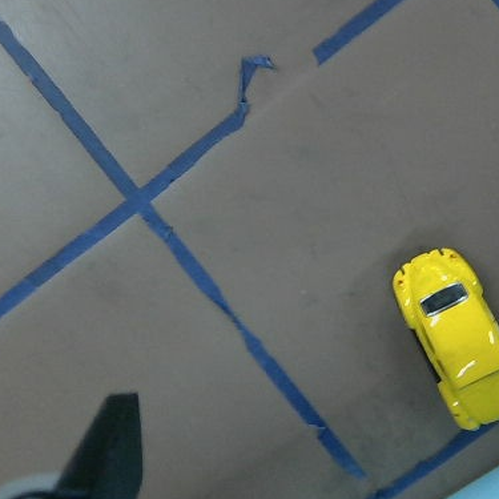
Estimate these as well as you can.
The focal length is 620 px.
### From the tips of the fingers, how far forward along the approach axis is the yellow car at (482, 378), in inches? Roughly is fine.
7

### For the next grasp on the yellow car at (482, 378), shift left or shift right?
right

